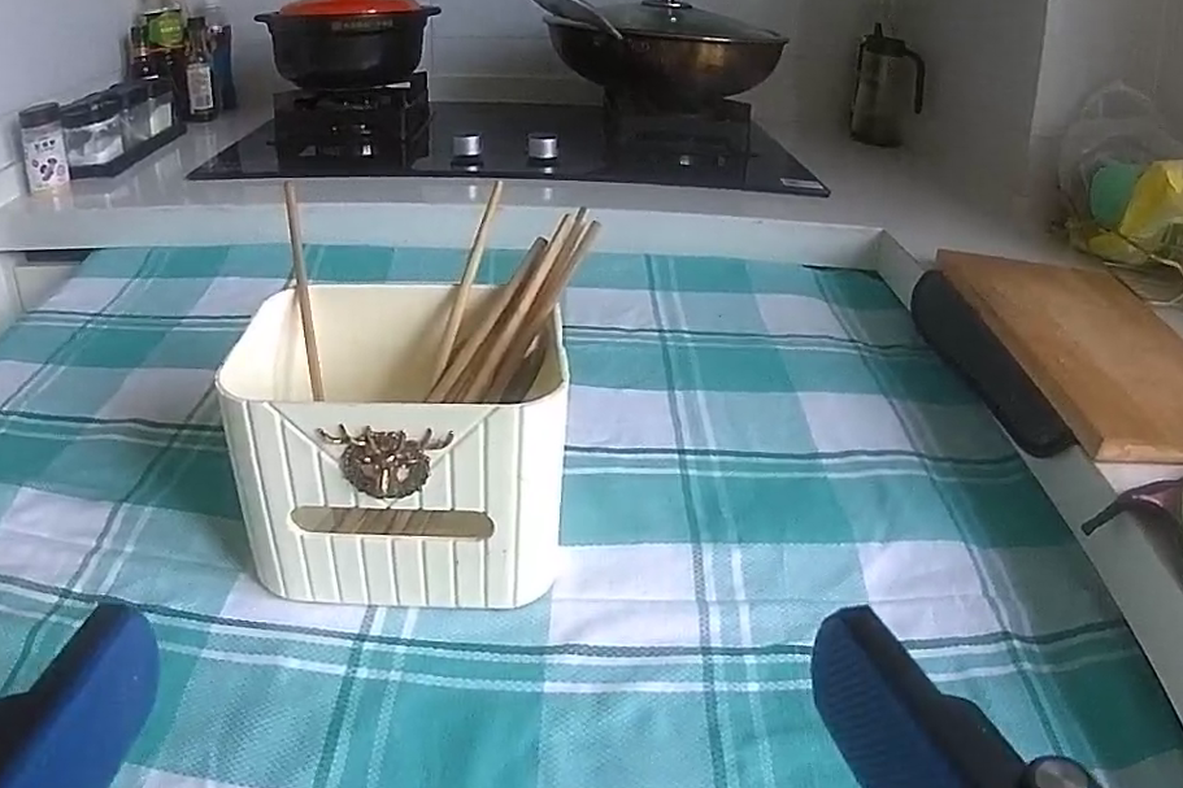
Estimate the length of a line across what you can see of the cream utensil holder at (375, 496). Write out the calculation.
Real size ~ 15.4 cm
Opposite edges: (227, 439), (563, 449)
Size in the image = sqrt((563 - 227)**2 + (449 - 439)**2) = 336 px
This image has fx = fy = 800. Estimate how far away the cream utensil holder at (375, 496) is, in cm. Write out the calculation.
Distance from the camera = focal length * real size / size in the image = 800 * 15.4 / 336 = 36.7 cm
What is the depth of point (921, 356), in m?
0.626
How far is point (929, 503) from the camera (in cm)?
45.5
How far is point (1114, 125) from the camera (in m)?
0.671
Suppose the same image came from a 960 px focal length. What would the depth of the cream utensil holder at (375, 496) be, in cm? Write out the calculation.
Distance from the camera = focal length * real size / size in the image = 960 * 15.4 / 336 = 44.0 cm
